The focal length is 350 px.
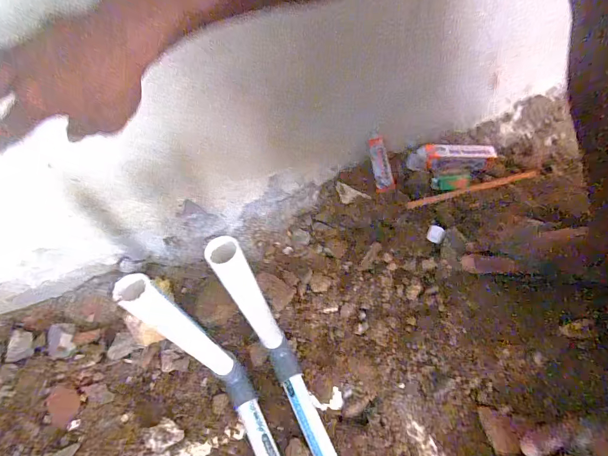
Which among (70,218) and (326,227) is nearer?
(70,218)

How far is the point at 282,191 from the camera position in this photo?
702 millimetres

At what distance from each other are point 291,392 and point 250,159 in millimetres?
394

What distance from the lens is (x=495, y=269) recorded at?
0.55 m

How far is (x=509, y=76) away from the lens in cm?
74.1

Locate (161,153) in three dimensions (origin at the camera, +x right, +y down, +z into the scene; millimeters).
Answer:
(-210, -111, 523)

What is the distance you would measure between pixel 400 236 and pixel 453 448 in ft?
1.10

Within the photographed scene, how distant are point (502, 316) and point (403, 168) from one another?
328 mm

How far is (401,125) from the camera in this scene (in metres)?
0.76

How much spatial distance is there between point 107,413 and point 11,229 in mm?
328

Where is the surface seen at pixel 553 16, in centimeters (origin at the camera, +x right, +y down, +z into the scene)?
(46.6, -39.5, 66.0)

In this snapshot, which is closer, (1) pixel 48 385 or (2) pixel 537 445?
(2) pixel 537 445

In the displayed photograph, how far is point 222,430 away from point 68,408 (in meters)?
0.25

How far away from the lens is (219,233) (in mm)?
686

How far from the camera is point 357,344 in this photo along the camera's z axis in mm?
614

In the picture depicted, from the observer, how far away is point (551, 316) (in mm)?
497

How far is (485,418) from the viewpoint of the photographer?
1.656 ft

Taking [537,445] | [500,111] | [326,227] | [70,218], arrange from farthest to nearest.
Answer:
[500,111], [326,227], [70,218], [537,445]

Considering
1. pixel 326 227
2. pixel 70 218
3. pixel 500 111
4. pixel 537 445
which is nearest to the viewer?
pixel 537 445

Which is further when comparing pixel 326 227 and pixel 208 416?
pixel 326 227

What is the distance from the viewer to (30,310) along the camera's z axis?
2.107ft

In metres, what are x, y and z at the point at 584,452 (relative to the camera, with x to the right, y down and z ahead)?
(0.347, 0.277, 0.437)

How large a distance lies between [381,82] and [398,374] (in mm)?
509
